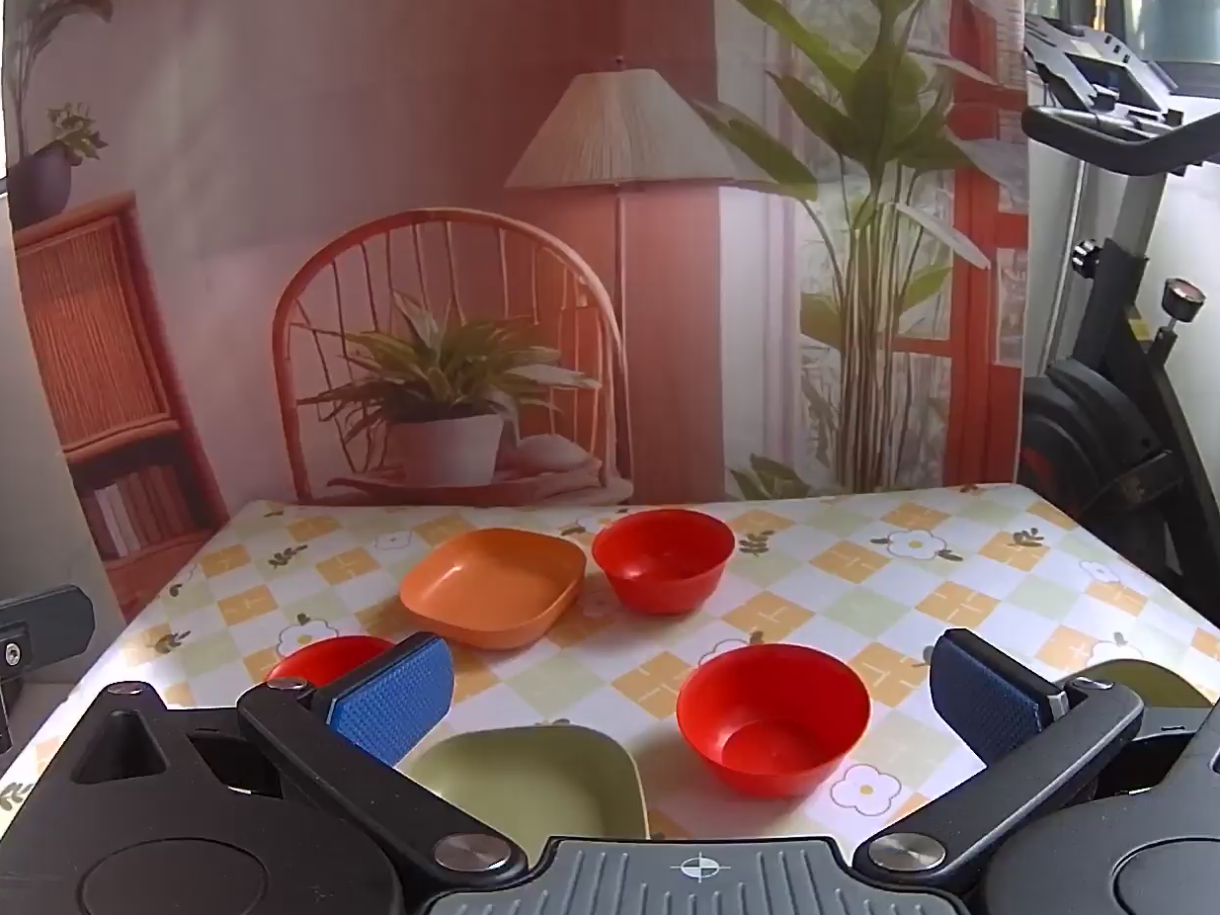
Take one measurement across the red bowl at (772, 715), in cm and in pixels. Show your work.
Physical size ≈ 10.6 cm
Edge pixels: (712, 768), (833, 657)
Apparent size = √((833 − 712)² + (768 − 657)²) = 164 px
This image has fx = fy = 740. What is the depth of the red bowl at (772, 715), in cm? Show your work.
Depth = focal length × physical size / apparent size = 740 × 10.6 / 164 = 47.8 cm
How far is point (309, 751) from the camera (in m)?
0.069
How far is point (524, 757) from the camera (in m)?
0.438
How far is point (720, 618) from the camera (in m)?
0.596
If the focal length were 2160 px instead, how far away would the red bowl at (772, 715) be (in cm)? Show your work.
Depth = focal length × physical size / apparent size = 2160 × 10.6 / 164 = 139.6 cm
